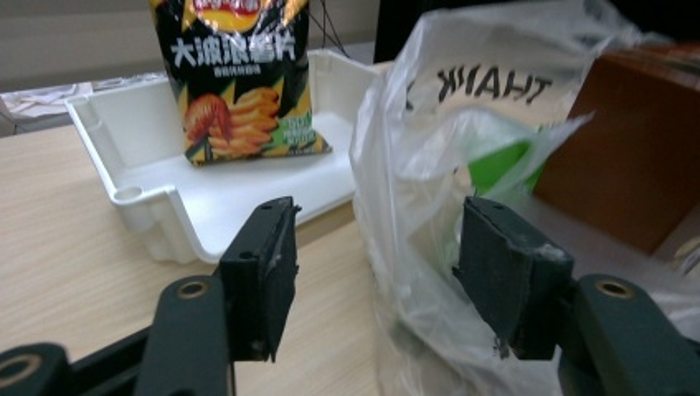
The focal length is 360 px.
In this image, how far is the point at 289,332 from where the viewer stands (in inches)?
9.36

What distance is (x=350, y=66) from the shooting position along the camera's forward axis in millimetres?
434

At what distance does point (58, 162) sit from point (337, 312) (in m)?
0.351

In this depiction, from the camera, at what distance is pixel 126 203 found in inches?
8.36

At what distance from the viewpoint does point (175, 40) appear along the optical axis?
30.7 centimetres

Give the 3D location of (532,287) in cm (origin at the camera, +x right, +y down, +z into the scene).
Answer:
(3.6, 1.8, 7.1)

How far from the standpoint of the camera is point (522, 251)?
72mm

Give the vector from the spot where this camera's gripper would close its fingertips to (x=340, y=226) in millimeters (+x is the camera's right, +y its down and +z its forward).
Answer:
(-17, 18, 208)

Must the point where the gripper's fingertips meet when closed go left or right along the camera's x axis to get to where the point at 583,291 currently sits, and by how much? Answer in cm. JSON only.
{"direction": "right", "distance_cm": 3.3}

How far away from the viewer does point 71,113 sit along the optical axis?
0.986 feet

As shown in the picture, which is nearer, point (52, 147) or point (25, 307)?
point (25, 307)

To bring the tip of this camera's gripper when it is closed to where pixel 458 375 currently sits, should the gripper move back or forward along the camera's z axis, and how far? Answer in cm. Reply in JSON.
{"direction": "forward", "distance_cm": 10.3}

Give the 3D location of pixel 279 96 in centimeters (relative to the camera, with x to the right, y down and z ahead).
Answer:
(-6.8, -10.0, 34.8)

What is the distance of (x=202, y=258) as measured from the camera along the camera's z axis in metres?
0.248

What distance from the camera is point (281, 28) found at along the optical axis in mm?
328

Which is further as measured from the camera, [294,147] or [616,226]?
[294,147]

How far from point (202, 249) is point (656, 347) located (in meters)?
0.246

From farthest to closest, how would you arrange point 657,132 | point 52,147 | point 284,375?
point 52,147 > point 284,375 > point 657,132

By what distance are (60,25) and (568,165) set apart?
64.22 inches

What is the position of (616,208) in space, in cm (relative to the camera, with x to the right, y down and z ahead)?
(9.5, 0.3, 12.6)

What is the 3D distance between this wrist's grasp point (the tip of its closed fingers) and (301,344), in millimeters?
152

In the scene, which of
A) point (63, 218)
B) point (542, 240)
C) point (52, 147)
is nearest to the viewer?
point (542, 240)

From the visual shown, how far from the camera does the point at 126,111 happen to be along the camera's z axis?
0.351m

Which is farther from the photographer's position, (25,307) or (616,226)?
(25,307)

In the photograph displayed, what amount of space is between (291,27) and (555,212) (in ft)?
0.939

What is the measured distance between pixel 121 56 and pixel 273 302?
165.4 cm
